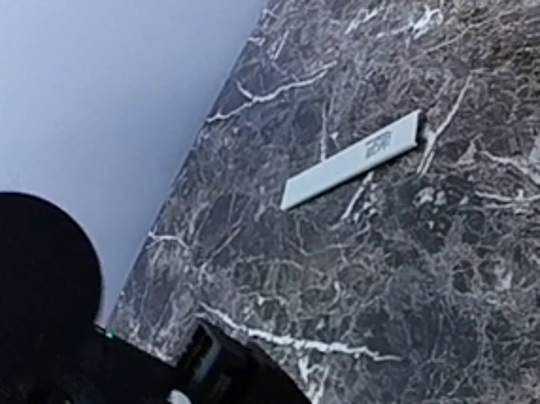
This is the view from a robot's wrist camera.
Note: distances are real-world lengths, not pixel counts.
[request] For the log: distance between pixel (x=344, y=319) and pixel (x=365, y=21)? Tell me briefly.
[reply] Approximately 28.1 cm.
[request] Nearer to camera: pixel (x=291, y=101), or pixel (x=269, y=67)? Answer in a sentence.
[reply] Pixel (x=291, y=101) is in front.
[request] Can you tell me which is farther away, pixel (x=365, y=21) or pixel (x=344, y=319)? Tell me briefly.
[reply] Farther: pixel (x=365, y=21)
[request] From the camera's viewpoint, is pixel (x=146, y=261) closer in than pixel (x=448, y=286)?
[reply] No.
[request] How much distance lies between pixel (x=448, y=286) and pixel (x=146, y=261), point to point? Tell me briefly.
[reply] About 51.2 cm apart.
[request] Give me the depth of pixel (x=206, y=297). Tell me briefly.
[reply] Roughly 57.5 cm from the viewpoint.
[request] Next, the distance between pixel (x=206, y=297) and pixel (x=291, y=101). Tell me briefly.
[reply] 20.0 cm or so.
